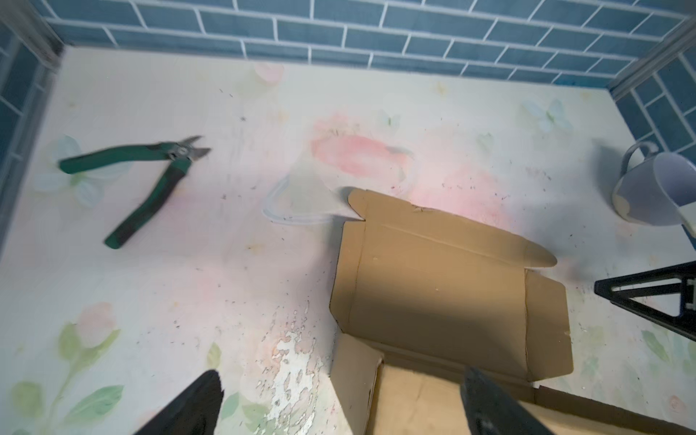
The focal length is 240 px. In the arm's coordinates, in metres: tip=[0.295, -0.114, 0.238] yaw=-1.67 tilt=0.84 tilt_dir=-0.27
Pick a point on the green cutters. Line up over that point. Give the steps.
Green cutters: pixel (166, 186)
Spot straight below the gripper: (302, 348)
Gap right in the picture: about -0.191 m
Gap up in the picture: about 0.193 m
Picture right, in the arm's axes = (cos(yaw), sin(yaw)) = (cos(-1.67), sin(-1.67)) = (-0.099, -0.995)
Picture up, in the arm's axes = (-sin(yaw), cos(yaw)) = (0.995, -0.099)
Move = gap right * picture right + gap up * picture up = -0.191 * (-0.099, -0.995) + 0.193 * (0.995, -0.099) = (0.211, 0.171) m
New position = tip + move = (0.295, -0.114) + (0.211, 0.171) = (0.506, 0.057) m
Length of the move = sqrt(0.211^2 + 0.171^2) = 0.272 m
Lined up before the move (within 0.02 m)? 0.272 >= 0.02, so no
